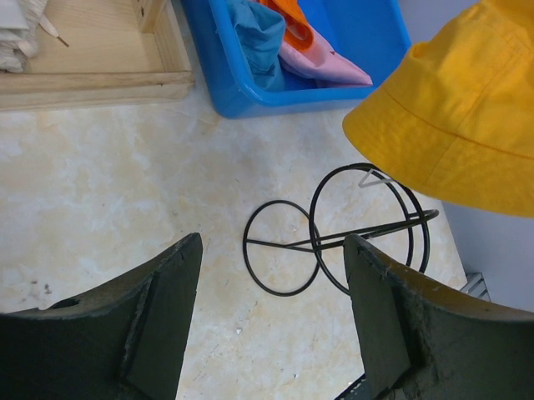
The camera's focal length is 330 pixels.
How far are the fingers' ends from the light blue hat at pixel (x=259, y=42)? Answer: Approx. 355 millimeters.
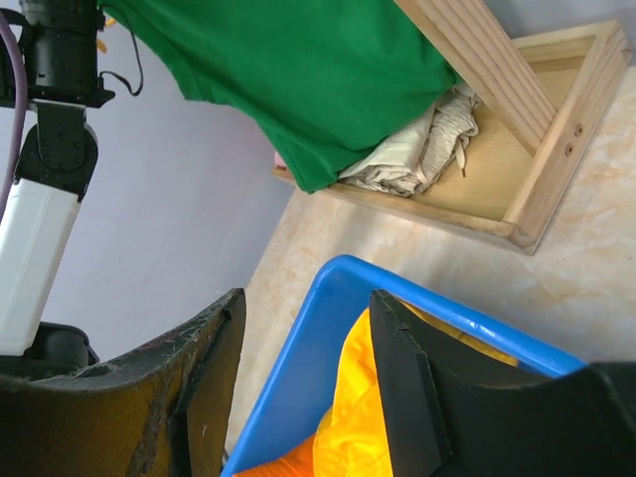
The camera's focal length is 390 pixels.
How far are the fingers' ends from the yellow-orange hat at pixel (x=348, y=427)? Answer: Approx. 232 millimeters.
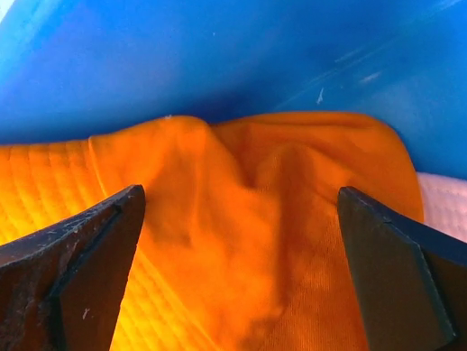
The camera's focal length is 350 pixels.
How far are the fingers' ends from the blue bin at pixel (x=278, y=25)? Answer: Approx. 69 millimeters.
